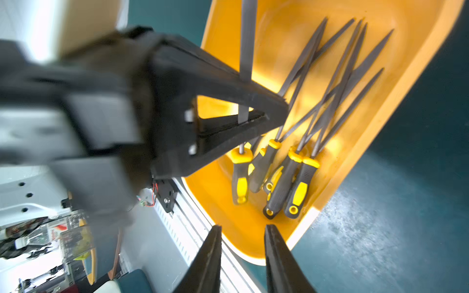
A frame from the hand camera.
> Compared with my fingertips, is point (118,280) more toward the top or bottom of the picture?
Bottom
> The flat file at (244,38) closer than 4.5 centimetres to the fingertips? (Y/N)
N
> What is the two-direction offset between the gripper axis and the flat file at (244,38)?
Right 0.4 centimetres and up 9.5 centimetres
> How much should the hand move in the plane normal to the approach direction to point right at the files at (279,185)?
Right 4.8 centimetres and down 3.0 centimetres
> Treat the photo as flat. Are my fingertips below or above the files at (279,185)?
Below
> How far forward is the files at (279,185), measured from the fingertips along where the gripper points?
About 8.1 centimetres
